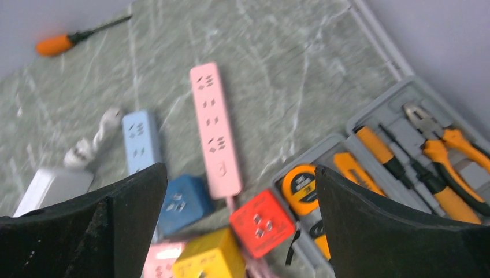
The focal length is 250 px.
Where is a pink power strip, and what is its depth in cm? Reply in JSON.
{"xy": [215, 130], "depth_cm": 36.3}
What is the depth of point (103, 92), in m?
0.443
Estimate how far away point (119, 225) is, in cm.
9.5
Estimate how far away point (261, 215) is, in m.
0.298
